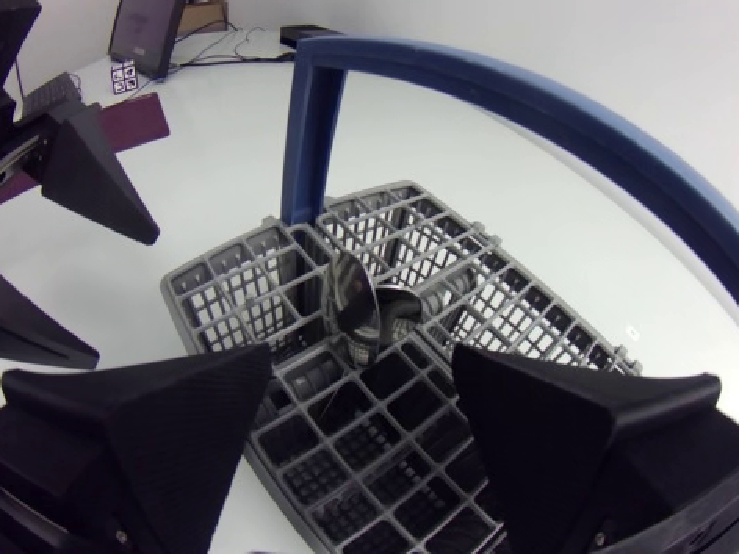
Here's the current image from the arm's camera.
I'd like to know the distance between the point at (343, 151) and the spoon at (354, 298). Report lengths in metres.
Roughly 0.382 m
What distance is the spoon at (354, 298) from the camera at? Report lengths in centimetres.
Roughly 11.4 cm
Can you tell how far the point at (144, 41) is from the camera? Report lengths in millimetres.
Roughly 605 mm
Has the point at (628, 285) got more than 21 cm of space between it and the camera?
Yes
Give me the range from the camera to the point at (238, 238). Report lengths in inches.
Roughly 5.9 in
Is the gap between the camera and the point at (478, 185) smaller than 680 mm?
Yes
